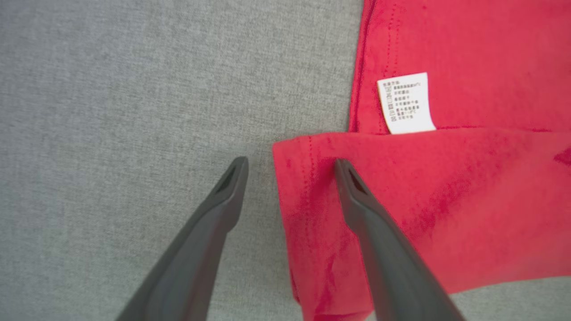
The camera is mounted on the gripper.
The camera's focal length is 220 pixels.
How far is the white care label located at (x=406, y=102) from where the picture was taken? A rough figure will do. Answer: 0.11 meters
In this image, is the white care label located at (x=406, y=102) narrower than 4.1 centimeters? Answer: yes
